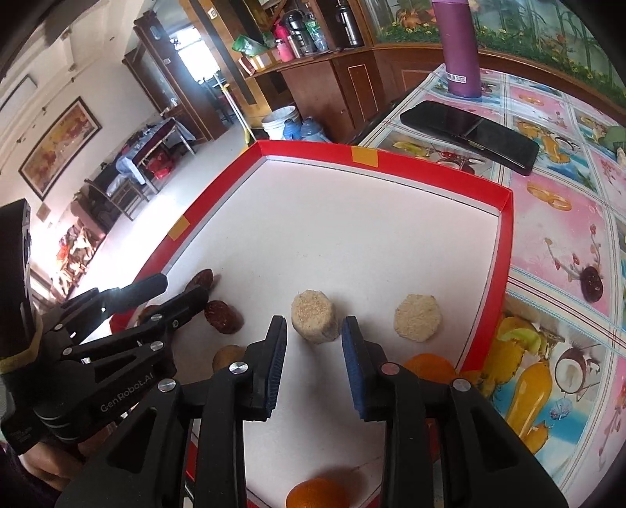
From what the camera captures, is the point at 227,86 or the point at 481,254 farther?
the point at 227,86

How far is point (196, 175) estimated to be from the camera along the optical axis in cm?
244.9

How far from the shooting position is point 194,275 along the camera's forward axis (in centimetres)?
19.9

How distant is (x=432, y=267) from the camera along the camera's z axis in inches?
5.50

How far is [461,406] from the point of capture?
53 millimetres

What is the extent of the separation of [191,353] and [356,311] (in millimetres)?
125

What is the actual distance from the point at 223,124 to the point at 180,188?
1.39 metres

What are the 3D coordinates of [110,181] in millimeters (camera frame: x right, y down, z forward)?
(-3188, -1262, 2681)

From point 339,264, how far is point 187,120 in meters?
3.99

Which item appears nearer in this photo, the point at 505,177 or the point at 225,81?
the point at 505,177

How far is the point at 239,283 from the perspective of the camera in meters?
0.18

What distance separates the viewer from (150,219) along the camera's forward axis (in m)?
2.33

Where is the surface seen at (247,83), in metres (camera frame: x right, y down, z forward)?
(-0.522, -1.458, 1.528)

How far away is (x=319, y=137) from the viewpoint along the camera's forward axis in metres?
1.37

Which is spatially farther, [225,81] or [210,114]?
[210,114]

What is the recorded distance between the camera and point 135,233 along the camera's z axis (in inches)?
91.37

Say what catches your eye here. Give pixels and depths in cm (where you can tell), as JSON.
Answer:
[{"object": "red-rimmed white tray", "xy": [505, 242], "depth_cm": 11.3}, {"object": "flowered tablecloth", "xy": [556, 218]}, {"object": "beige puffed cake", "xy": [314, 316], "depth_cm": 11.9}]

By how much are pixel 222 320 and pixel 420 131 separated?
0.920ft
